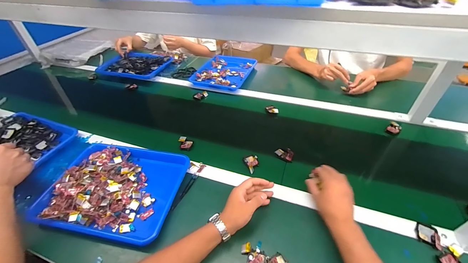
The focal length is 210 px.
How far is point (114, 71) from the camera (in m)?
1.130
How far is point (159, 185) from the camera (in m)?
0.542
